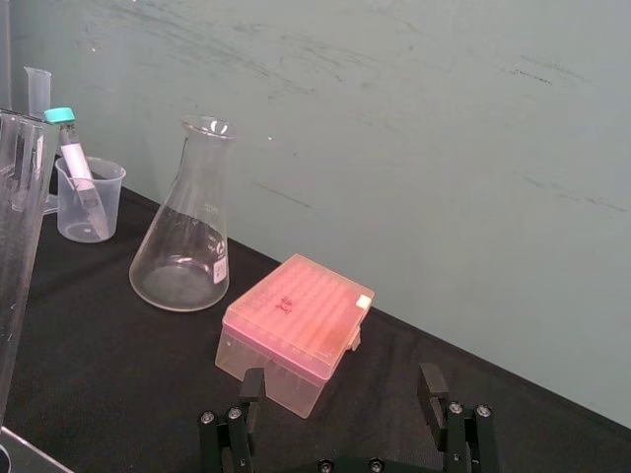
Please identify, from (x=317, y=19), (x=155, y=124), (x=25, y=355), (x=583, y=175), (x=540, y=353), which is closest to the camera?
(x=25, y=355)

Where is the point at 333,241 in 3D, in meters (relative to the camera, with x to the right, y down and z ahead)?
(0.026, -0.001, 0.706)

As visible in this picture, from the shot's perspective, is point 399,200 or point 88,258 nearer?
point 88,258

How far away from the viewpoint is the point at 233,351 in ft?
0.90

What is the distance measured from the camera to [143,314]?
0.31 meters

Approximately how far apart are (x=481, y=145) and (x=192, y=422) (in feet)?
1.72

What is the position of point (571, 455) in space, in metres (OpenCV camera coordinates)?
(0.215, 0.183, 0.329)

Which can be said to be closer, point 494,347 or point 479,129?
point 479,129

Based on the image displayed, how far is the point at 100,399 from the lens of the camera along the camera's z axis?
0.24 meters

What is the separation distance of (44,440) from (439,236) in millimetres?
561

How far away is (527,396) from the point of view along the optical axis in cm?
37.9

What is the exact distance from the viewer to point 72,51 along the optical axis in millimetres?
767

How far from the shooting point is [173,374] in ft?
0.89

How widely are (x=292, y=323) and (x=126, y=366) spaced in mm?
118

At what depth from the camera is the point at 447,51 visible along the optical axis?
0.55 meters

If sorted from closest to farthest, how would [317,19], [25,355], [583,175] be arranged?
[25,355]
[583,175]
[317,19]

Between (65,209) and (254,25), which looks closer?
(65,209)

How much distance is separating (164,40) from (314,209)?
1.331 feet

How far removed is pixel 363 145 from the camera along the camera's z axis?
632mm

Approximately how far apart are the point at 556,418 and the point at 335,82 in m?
0.53

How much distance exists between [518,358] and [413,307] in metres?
0.19

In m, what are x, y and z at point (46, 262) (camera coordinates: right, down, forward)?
(-0.232, 0.017, 0.328)

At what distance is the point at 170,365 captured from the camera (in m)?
0.28
